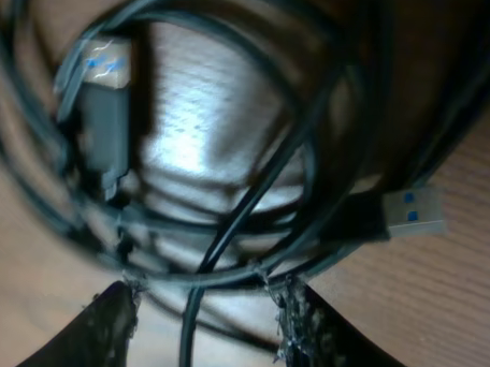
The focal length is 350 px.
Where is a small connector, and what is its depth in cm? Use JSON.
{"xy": [413, 215], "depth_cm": 8.8}
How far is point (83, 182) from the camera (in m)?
0.125
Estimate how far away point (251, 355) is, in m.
0.165
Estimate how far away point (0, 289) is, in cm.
20.2
